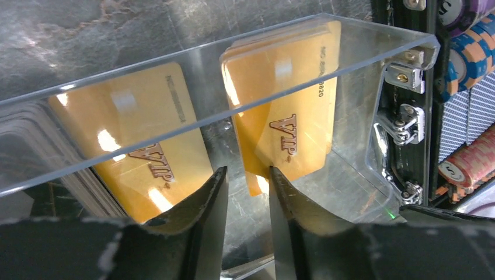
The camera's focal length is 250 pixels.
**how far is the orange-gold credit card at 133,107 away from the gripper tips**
7.3 cm

